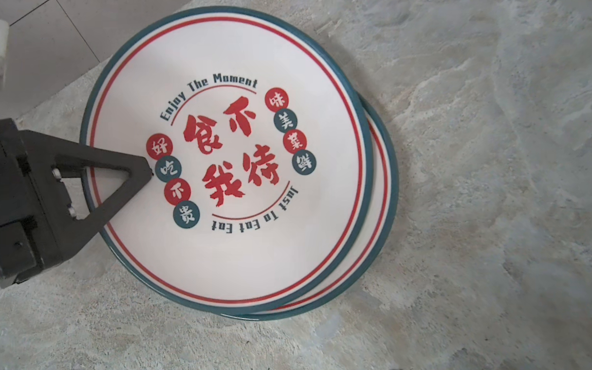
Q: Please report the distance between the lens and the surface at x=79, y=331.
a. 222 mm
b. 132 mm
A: a
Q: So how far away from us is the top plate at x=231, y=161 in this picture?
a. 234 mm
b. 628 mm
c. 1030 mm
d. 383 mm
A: a
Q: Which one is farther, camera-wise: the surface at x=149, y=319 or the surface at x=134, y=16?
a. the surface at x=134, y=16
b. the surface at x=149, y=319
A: a
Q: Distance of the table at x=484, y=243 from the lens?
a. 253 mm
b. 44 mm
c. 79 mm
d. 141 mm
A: a
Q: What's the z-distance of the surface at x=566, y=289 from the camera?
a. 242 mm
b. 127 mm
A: a
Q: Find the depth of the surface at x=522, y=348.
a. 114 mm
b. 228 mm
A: b
